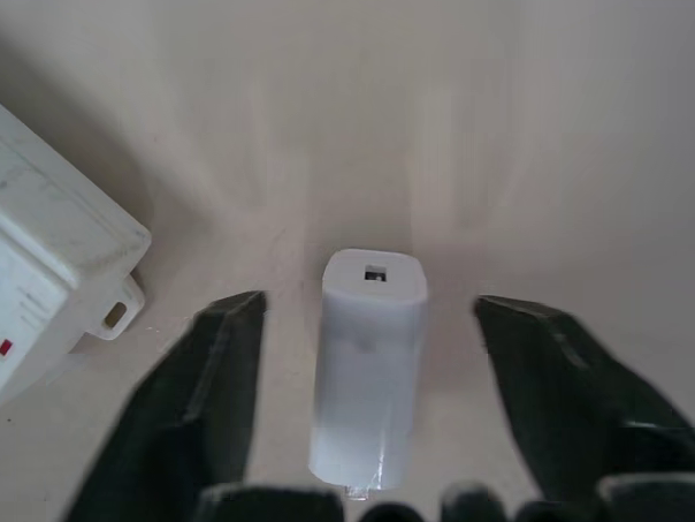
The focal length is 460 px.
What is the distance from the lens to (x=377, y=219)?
0.120m

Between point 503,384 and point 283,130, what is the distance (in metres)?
0.078

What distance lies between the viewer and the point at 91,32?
0.107 m

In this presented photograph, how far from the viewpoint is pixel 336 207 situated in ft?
0.392

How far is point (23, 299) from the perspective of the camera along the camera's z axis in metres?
0.092

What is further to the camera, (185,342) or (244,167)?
(244,167)

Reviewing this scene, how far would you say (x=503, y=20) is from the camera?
0.103 meters

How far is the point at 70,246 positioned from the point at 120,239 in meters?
0.013

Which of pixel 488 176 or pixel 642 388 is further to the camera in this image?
pixel 488 176

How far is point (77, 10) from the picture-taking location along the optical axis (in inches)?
4.16

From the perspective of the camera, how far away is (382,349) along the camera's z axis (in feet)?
0.325

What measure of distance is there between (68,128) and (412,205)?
0.091 meters

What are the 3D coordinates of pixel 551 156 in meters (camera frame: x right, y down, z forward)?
(0.050, -0.026, 0.113)

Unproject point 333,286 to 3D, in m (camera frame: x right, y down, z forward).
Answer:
(-0.003, 0.006, 0.100)

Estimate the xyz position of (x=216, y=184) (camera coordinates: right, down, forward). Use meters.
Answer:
(-0.034, -0.020, 0.119)

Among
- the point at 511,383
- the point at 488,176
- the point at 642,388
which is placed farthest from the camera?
the point at 488,176

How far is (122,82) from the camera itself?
111mm

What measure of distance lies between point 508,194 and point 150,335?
108mm

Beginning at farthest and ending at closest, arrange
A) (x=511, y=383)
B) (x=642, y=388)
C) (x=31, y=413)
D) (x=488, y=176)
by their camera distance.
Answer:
1. (x=31, y=413)
2. (x=488, y=176)
3. (x=511, y=383)
4. (x=642, y=388)

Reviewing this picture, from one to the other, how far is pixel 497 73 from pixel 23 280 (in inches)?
4.47

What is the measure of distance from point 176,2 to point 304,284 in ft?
0.248

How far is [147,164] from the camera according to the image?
117 mm

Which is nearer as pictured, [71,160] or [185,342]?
[185,342]
